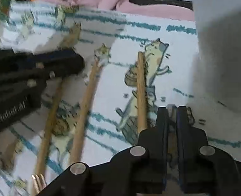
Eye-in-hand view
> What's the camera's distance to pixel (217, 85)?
10.7 centimeters
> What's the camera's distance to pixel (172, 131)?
12.5 centimeters
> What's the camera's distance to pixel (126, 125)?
13.8 centimeters
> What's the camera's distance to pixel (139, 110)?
13.7 centimeters
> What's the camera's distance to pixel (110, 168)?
7.6 centimeters
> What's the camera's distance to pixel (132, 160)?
7.9 centimeters
